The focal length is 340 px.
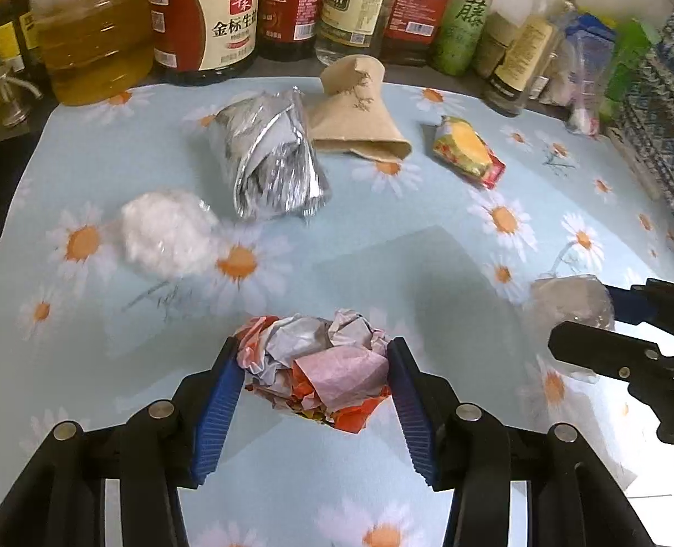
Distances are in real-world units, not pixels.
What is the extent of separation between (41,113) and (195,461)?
1.160ft

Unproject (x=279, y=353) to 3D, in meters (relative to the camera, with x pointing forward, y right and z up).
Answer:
(0.102, -0.017, -0.025)

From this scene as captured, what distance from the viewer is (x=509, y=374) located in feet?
0.64

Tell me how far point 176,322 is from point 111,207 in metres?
0.10

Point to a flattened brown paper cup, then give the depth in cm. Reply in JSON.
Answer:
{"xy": [355, 113], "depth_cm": 20.7}

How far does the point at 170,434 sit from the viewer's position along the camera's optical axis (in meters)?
0.07

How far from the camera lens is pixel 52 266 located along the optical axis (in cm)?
16.2

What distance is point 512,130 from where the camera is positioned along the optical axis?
1.045 ft

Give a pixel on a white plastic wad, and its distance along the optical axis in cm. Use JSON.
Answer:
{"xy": [164, 231], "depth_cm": 14.9}

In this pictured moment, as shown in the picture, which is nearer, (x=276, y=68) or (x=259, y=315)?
(x=259, y=315)

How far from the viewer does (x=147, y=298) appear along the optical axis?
0.560 feet

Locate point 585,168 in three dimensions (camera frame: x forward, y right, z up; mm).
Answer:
(331, 313, 127)

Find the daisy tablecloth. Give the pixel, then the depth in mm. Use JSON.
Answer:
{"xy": [372, 500], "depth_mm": 149}

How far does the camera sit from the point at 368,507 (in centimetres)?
14.7

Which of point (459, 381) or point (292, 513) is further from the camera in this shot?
point (459, 381)

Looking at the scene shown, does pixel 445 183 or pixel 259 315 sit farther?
pixel 445 183

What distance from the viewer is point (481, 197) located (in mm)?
256

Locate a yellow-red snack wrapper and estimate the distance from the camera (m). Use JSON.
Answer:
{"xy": [466, 151], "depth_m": 0.251}

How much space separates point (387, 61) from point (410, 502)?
0.40 meters

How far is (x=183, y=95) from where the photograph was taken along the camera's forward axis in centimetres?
24.6

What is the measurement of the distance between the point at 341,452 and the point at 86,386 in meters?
0.14

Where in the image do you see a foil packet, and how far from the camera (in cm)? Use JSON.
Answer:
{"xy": [272, 162], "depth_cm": 16.8}
